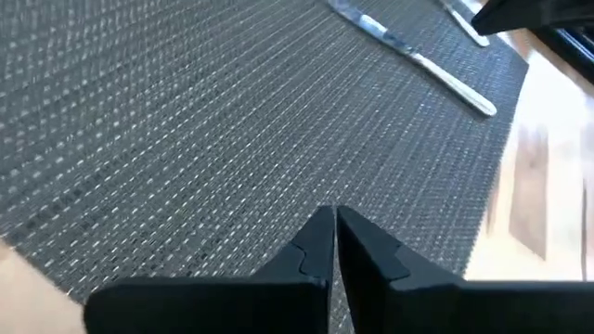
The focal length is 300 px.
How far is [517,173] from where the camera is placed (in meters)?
0.299

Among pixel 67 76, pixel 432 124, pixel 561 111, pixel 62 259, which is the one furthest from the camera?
pixel 561 111

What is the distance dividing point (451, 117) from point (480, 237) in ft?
0.381

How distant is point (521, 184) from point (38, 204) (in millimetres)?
373

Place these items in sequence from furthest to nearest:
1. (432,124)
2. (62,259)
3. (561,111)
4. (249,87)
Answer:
(561,111) > (432,124) > (249,87) > (62,259)

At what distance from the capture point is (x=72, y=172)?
5.66 inches

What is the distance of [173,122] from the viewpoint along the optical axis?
0.174m

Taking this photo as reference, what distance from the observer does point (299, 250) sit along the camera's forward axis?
7.0 centimetres

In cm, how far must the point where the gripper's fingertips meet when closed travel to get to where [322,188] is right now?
8.8

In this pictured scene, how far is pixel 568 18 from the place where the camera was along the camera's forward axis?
0.603ft

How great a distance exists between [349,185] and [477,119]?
0.189 meters

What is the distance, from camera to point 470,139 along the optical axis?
0.937 feet

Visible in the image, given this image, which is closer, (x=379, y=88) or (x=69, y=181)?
(x=69, y=181)

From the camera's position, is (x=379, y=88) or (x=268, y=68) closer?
(x=268, y=68)

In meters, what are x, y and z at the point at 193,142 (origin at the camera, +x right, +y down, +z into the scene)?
(-0.061, -0.016, 0.174)

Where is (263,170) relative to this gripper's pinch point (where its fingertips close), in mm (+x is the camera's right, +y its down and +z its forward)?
(-32, -19, 75)

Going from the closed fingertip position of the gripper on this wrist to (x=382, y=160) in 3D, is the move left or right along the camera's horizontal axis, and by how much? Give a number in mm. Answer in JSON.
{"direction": "right", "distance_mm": 53}

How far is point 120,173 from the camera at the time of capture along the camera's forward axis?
0.152m

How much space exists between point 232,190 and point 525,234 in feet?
0.863

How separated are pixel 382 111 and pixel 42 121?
22.4 cm

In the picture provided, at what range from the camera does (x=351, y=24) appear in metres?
0.282

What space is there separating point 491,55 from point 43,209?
45.9 cm

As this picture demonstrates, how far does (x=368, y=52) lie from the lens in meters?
0.275

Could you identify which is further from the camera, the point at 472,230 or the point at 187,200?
the point at 472,230

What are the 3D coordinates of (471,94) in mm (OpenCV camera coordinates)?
(177, -78, 308)

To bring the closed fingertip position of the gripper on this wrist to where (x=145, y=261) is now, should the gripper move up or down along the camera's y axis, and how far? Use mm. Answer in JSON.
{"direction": "down", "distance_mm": 24}

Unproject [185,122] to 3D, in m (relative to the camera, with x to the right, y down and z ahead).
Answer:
(-0.067, -0.028, 0.177)
